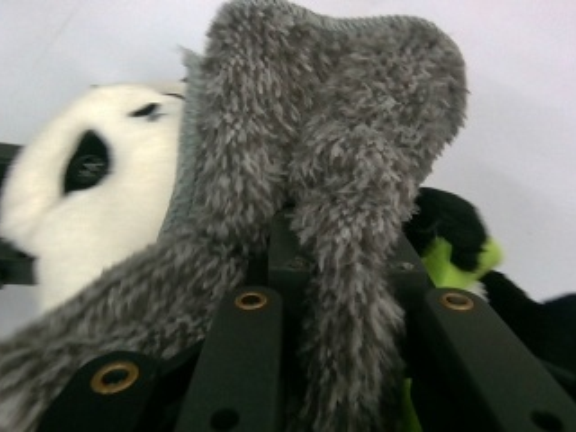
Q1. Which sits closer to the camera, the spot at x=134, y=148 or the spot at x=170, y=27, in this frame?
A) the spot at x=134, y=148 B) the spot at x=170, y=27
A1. A)

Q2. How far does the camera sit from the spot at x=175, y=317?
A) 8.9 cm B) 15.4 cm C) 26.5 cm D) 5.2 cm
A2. A)

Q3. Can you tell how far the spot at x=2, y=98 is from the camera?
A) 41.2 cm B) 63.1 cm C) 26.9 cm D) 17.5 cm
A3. C)

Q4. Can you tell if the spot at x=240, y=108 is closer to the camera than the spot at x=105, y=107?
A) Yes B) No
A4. A)

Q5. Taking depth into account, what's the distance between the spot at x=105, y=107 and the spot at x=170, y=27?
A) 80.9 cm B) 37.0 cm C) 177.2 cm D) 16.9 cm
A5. D)

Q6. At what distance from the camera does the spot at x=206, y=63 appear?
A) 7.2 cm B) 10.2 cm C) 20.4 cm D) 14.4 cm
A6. B)

